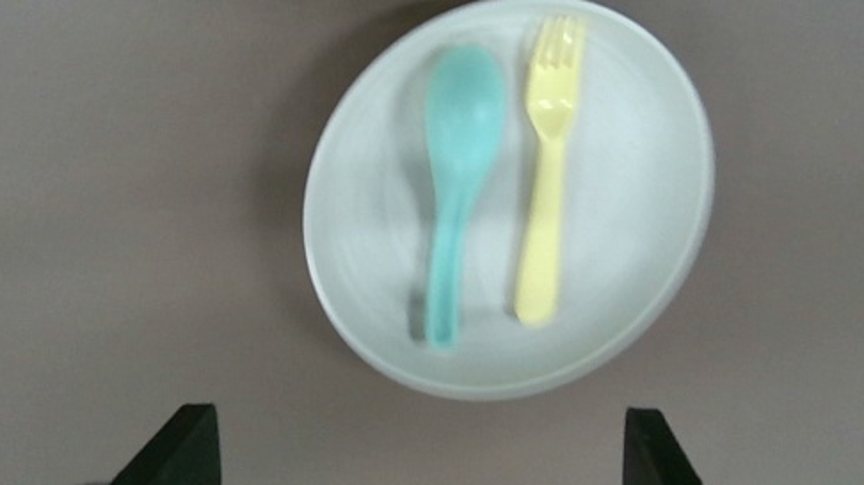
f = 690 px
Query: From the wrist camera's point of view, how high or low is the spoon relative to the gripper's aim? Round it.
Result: In tool coordinates, the vertical delta from the gripper's pointing axis to the spoon is 10 cm up.
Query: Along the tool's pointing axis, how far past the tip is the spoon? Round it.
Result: In the pointing direction, the distance still to close between the jaws and the spoon is 15 cm.
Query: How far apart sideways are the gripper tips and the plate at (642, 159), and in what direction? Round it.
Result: The TCP must translate sideways to align with the plate, by 10 cm to the right.
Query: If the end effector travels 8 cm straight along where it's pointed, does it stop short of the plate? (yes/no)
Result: yes
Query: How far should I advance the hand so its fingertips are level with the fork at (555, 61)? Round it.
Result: Moving straight along its axis, the tool tip reaches the level of the fork after 16 cm.
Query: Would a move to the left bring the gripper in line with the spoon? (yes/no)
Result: no
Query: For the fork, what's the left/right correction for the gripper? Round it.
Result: To be in line with the fork, the fingertips should slide 5 cm to the right.
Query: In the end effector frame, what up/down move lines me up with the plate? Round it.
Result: The gripper's vertical error to the plate, expressed in its own frame, is 6 cm up.
